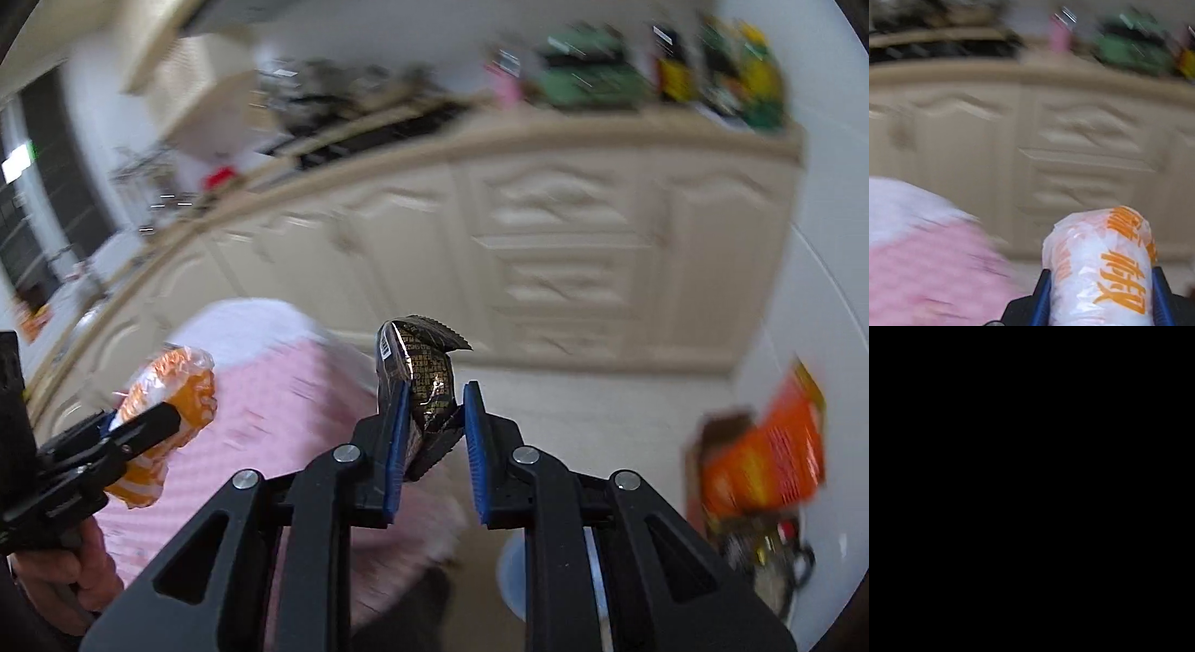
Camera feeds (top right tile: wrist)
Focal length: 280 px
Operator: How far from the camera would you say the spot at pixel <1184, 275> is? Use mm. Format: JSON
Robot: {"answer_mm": 1053}
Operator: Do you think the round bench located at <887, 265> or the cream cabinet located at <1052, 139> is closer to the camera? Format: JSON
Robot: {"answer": "round bench"}
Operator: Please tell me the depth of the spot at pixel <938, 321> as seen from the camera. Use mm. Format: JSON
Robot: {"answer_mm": 203}
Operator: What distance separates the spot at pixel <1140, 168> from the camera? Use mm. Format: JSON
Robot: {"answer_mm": 844}
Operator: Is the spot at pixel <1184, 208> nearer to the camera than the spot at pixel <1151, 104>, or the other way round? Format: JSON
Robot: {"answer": "spot at pixel <1151, 104>"}
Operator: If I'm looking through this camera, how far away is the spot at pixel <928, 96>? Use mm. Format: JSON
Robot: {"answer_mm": 764}
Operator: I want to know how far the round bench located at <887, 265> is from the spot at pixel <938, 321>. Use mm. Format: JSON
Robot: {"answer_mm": 91}
